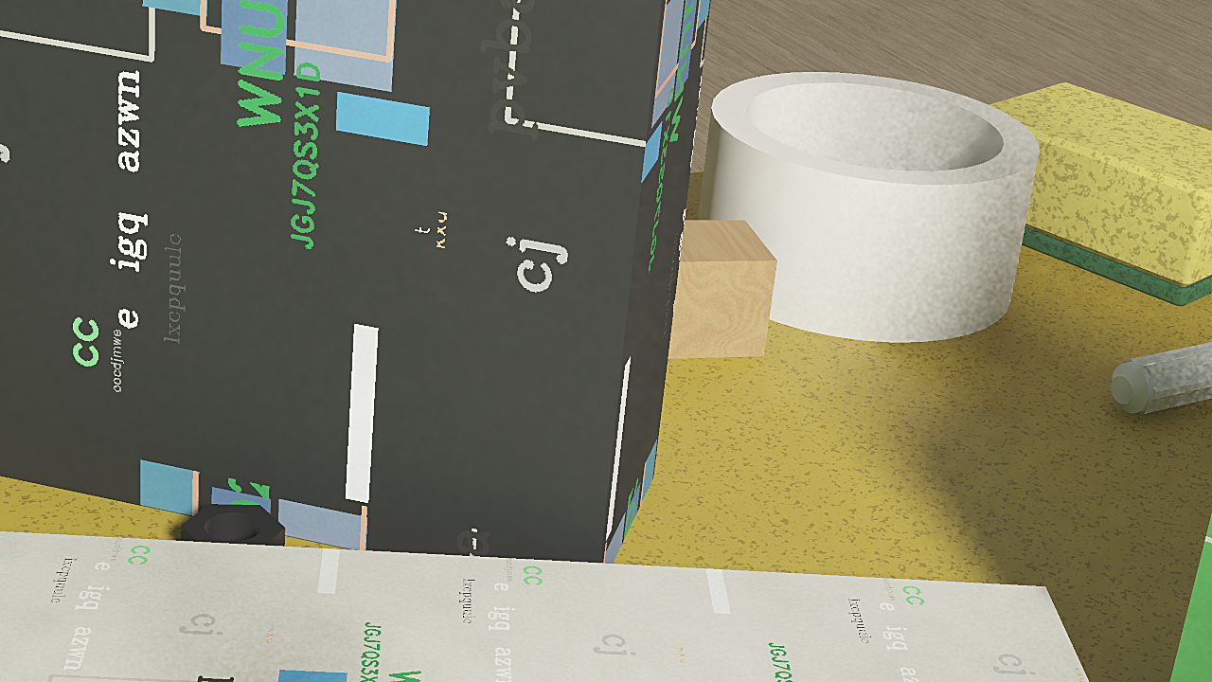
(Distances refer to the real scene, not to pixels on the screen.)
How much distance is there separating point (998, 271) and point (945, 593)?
0.600ft

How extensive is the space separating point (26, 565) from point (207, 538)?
0.135ft

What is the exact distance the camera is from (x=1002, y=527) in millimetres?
513

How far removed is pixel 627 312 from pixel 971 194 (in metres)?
0.188

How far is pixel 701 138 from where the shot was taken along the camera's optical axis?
133.49 inches

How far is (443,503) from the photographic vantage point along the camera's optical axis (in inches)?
18.25

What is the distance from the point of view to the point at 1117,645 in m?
0.470

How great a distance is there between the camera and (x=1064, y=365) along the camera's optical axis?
1.977 feet

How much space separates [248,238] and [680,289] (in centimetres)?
15.6

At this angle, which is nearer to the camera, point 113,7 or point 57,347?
point 113,7

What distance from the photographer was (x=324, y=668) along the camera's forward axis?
405 millimetres

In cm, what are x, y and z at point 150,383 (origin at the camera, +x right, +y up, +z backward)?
(-10.0, -0.9, -46.9)

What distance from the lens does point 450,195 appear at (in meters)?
0.434

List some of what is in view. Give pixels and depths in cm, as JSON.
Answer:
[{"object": "block", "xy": [721, 292], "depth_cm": 57.6}]

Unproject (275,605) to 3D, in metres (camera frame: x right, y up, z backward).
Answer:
(-0.066, -0.053, -0.423)

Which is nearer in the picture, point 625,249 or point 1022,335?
point 625,249

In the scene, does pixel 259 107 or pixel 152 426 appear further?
pixel 152 426

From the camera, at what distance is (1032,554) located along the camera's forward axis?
1.649 ft
